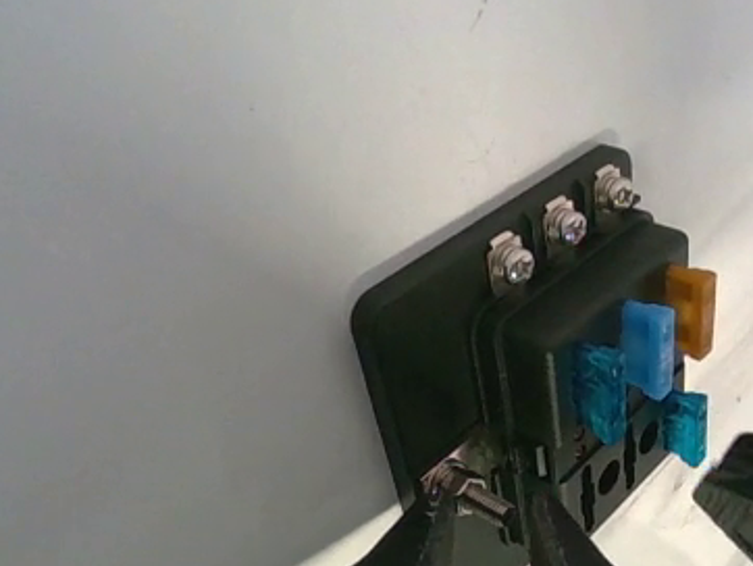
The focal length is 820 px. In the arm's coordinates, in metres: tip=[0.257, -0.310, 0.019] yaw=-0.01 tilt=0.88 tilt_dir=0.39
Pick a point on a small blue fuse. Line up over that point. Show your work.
Small blue fuse: pixel (645, 321)
Where the gripper would land: (445, 495)
Error right in the picture ≈ 0.036 m
Error up in the picture ≈ 0.028 m
Picture right, in the arm's axes = (cos(yaw), sin(yaw)) = (cos(-0.01), sin(-0.01)) = (1.000, -0.010)
Picture up, in the arm's axes = (-sin(yaw), cos(yaw)) = (0.010, 1.000)
Move = error right * picture right + error up * picture up = 0.036 * (1.000, -0.010) + 0.028 * (0.010, 1.000) = (0.036, 0.028) m
Goal = tip + move = (0.257, -0.310) + (0.036, 0.028) = (0.293, -0.282) m
Distance to move = sqrt(0.036^2 + 0.028^2) = 0.046 m
Lined up to begin with (within 0.02 m)? 0.046 >= 0.02, so no
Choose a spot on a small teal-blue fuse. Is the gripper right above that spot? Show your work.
Small teal-blue fuse: pixel (683, 408)
Where the gripper would land: (445, 495)
Error right in the picture ≈ 0.057 m
Error up in the picture ≈ -0.002 m
Picture right, in the arm's axes = (cos(yaw), sin(yaw)) = (cos(-0.01), sin(-0.01)) = (1.000, -0.010)
Picture up, in the arm's axes = (-sin(yaw), cos(yaw)) = (0.010, 1.000)
Move = error right * picture right + error up * picture up = 0.057 * (1.000, -0.010) + (-0.002) * (0.010, 1.000) = (0.057, -0.003) m
Goal = tip + move = (0.257, -0.310) + (0.057, -0.003) = (0.314, -0.313) m
Distance to move = sqrt(0.057^2 + (-0.003)^2) = 0.057 m
Lined up (within 0.02 m)? 0.057 >= 0.02, so no
